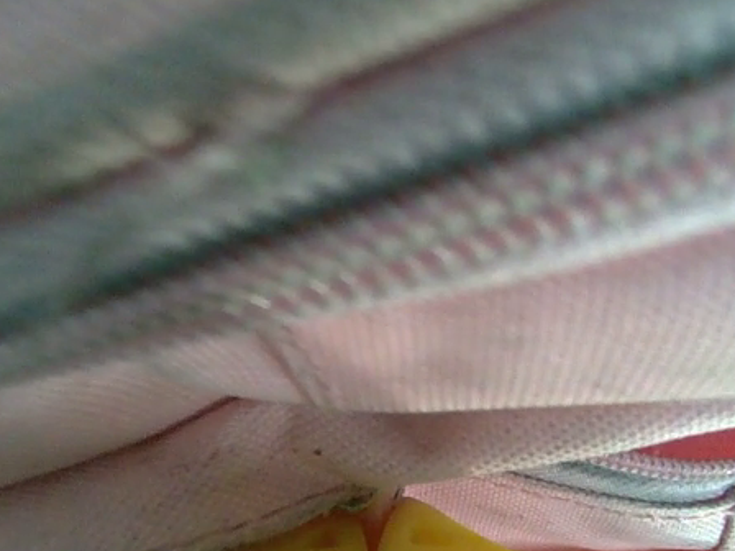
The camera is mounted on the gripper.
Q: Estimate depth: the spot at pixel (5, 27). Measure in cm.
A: About 5.3 cm
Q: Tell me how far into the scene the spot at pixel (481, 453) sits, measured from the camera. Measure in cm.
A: About 7.4 cm
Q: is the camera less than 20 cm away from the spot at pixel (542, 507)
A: Yes
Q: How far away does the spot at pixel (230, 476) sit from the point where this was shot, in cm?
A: About 7.1 cm
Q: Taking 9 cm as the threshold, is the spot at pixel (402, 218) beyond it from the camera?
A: No
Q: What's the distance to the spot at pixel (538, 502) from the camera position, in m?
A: About 0.095 m
